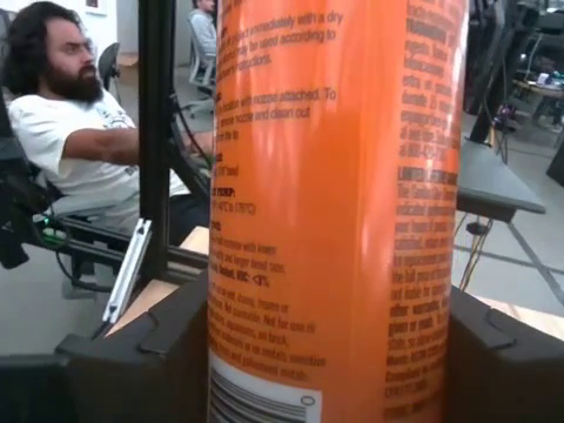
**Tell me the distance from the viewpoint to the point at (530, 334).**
Approx. 0.066 meters

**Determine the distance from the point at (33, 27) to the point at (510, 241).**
Approx. 3.211 meters

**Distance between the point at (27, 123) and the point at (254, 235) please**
Approx. 1.184 meters

